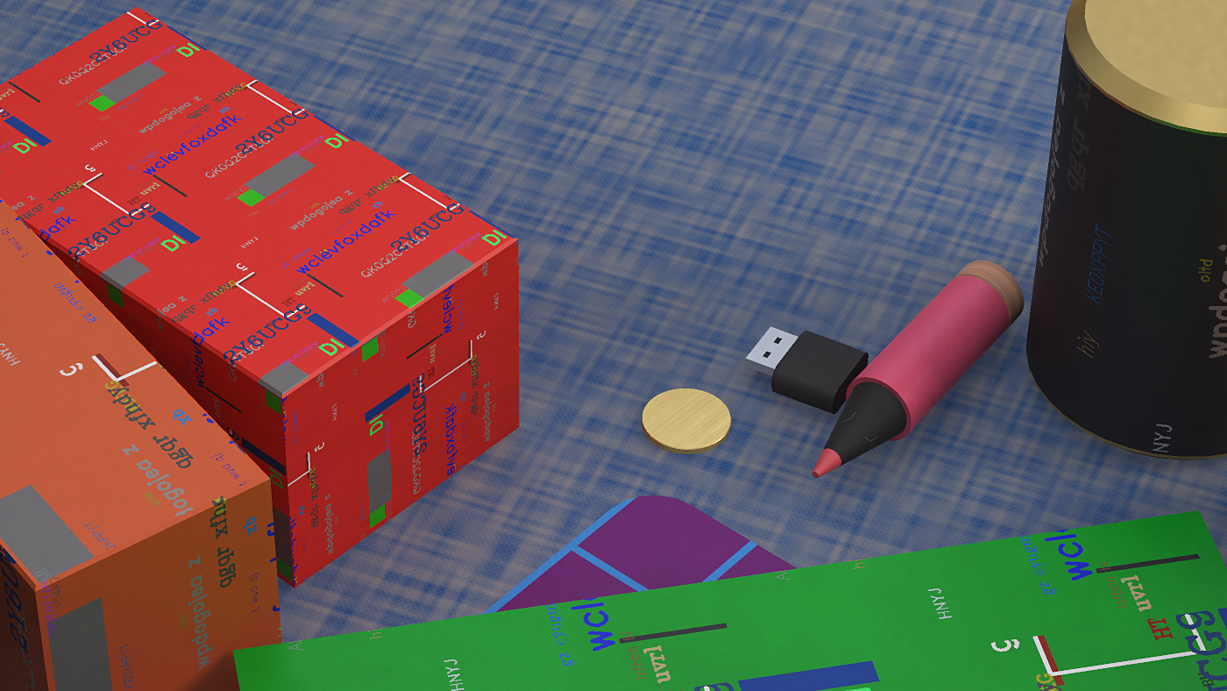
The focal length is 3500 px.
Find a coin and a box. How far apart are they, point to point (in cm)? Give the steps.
Coin: at (686, 421), depth ~ 87.7 cm
Box: at (272, 274), depth ~ 82.4 cm
Gap across the image ~ 10.5 cm
Depth gap = 87.7 - 82.4 = 5.3 cm
Straight-line distance = sqrt(gap across the image**2 + depth gap**2) = sqrt(10.5**2 + 5.3**2) = 11.8 cm
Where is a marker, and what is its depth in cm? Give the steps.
Location: (924, 362)
Opposite edges: (884, 349), (938, 400)
Span in the image = sqrt((938 - 884)**2 + (400 - 349)**2) = 74 px
Actual span ~ 1.9 cm
Depth = focal length * actual span / span in the image = 3500 * 1.9 / 74 = 89.9 cm
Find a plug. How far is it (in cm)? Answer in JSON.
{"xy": [807, 366], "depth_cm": 88.3}
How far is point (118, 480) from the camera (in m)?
0.76
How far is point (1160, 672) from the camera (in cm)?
78.1
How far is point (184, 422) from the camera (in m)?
0.77
